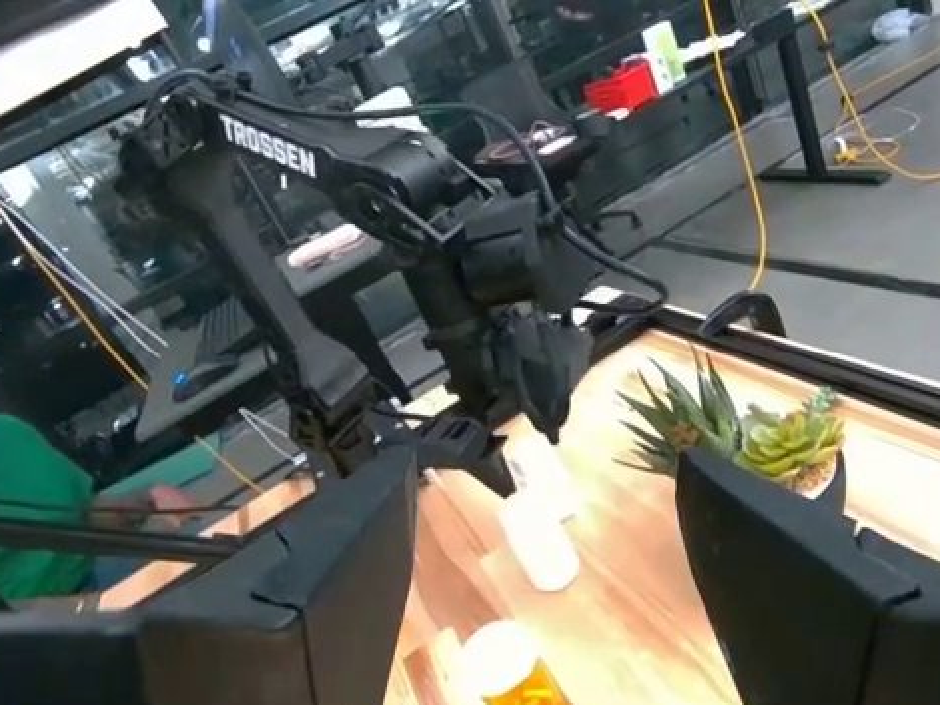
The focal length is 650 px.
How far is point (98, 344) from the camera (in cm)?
333.3
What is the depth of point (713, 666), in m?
0.38
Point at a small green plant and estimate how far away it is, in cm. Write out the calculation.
Pixel: (795, 440)
Endpoints: (744, 417), (839, 448)
Apparent size = sqrt((839 - 744)^2 + (448 - 417)^2) = 100 px
Physical size: about 5.9 cm
Depth = focal length * physical size / apparent size = 650 * 5.9 / 100 = 38.4 cm
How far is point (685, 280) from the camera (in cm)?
282.2
